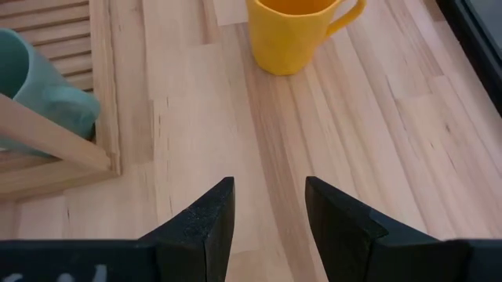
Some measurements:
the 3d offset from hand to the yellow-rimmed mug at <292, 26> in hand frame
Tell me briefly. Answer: 27 mm right, 73 mm up and 144 mm forward, gripper frame.
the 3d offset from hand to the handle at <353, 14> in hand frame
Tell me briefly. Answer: 96 mm right, 88 mm up and 190 mm forward, gripper frame.
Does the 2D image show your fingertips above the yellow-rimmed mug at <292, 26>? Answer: No.
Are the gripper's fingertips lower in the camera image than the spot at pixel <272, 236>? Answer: No.
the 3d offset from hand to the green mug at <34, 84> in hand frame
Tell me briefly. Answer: 167 mm left, 31 mm up and 91 mm forward, gripper frame.
